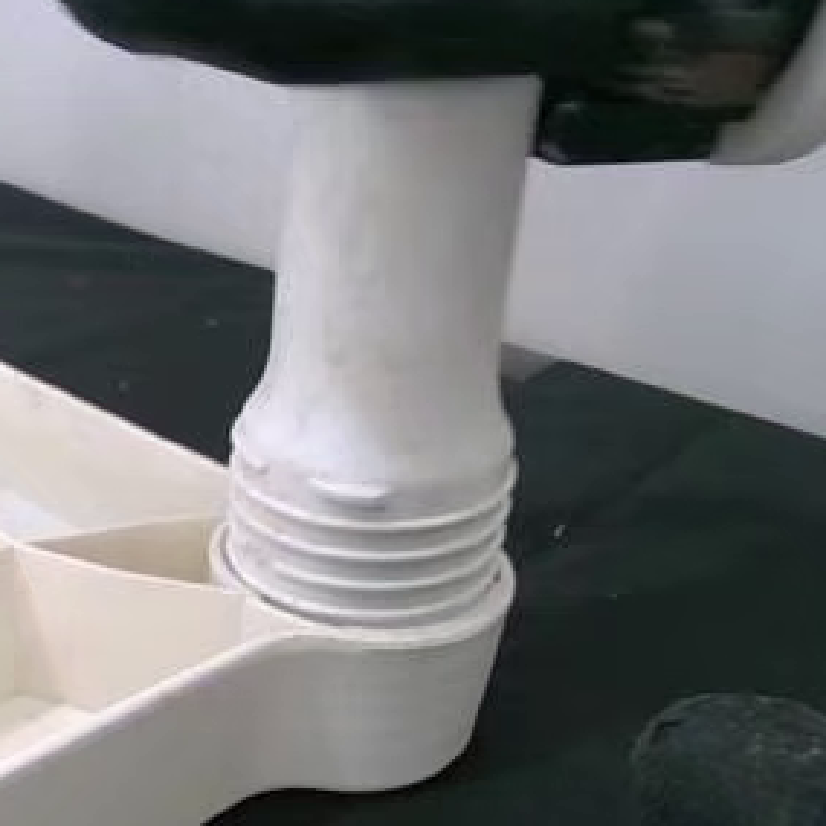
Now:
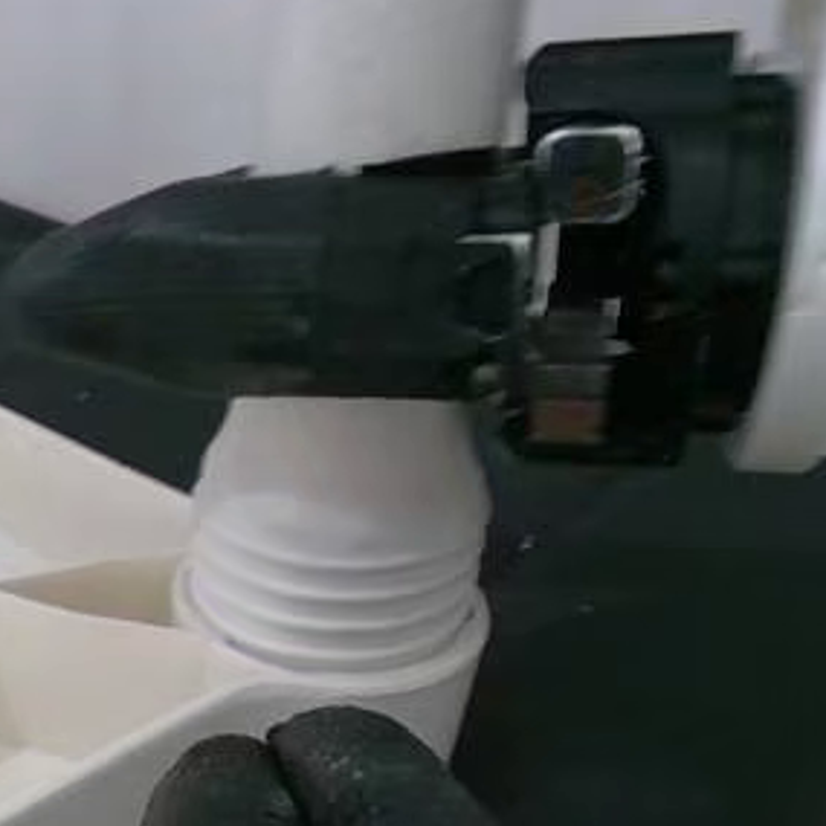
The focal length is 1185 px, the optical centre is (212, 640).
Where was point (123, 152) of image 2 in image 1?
[163, 147]
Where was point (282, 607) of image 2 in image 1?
[315, 563]
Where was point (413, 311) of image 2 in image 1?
moved
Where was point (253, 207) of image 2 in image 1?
moved
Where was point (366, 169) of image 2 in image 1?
moved
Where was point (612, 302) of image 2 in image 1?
moved
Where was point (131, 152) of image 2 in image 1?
[172, 147]
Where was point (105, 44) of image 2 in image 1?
hidden
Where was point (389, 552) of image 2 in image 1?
[420, 510]
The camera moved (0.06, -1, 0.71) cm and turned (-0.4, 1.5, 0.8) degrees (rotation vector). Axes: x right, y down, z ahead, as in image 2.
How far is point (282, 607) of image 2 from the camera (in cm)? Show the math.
In image 1: (315, 563)
Lens distortion: small
Corrected for the turn = (315, 563) rotated by (0.4, -1.5, -0.8) degrees = (283, 554)
Parallax in y = 554 - 607 = -53 px
Pixels from centre = 554 - 640 = -86 px
Depth = (focal length × move down - pixels from centre × move ahead) / parallax = (1185 × (-1) - (-86) × 0.71) / (-53) = (-1185 - (-61.06)) / (-53) = -1123.94 / (-53) = 21.2 cm
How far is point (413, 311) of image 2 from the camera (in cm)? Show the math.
In image 1: it moved, so can't triangulate
Depth ≈ 15.2 cm
